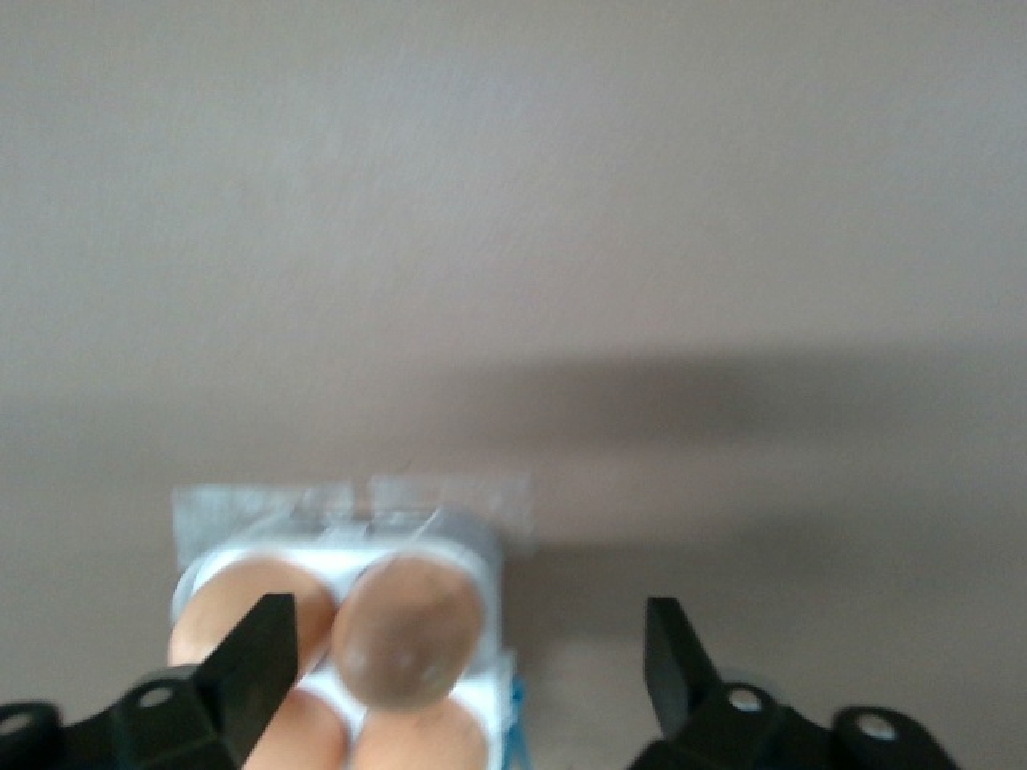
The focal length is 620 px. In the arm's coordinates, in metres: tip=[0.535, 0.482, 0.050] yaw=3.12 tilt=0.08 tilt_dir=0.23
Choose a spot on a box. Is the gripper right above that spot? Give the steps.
Box: at (482, 554)
Where the gripper would land: (486, 576)
Offset right in the image ≈ -0.003 m
Offset up in the image ≈ 0.002 m
Image right, in the arm's axes = (cos(yaw), sin(yaw)) = (cos(3.12), sin(3.12)) = (-1.000, 0.022)
Image up, in the arm's axes = (-sin(yaw), cos(yaw)) = (-0.022, -1.000)
Move = offset right × image right + offset up × image up = -0.003 × (-1.000, 0.022) + 0.002 × (-0.022, -1.000) = (0.003, -0.002) m
Goal = tip + move = (0.535, 0.482) + (0.003, -0.002) = (0.538, 0.480) m
Length of the move = √(0.003² + (-0.002)²) = 0.004 m
Lined up (within 0.02 m)? 0.004 < 0.02, so yes
